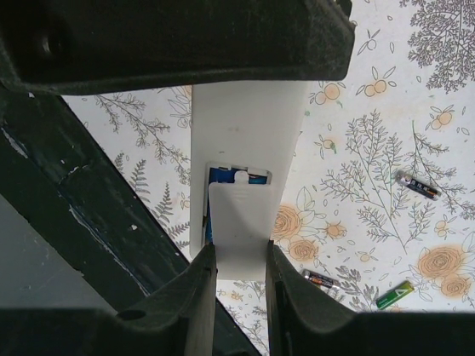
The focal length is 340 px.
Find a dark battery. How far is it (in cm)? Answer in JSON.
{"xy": [403, 178], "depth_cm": 28.6}
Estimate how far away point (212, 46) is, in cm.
8.1
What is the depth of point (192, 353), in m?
0.069
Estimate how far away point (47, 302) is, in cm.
40.6
